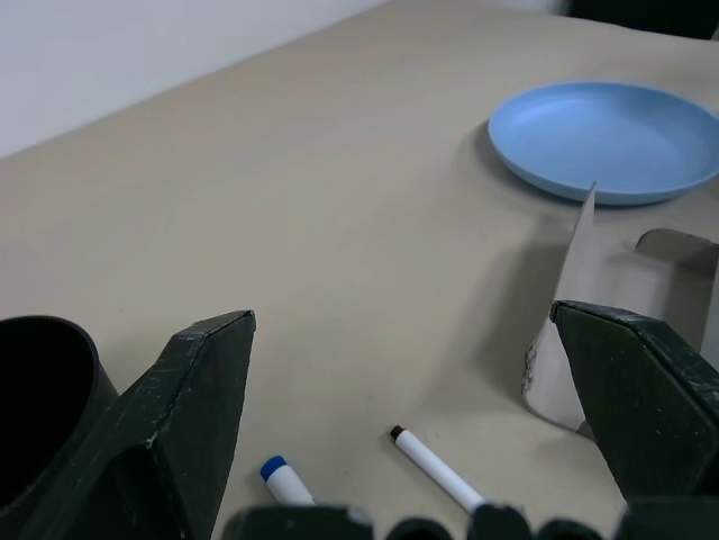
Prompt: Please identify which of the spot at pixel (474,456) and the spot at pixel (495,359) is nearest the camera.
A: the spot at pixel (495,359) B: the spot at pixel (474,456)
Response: B

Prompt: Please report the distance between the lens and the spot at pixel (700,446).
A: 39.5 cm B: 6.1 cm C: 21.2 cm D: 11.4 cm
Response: B

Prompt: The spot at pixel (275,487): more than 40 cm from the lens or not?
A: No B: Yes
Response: A

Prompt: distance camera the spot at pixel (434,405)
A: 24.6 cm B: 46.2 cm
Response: A

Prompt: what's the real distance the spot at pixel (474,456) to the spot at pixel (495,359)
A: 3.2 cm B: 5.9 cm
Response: B

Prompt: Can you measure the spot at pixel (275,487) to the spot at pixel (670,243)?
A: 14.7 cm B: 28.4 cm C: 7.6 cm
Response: B

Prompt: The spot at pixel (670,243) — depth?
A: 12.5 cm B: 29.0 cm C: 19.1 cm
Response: B

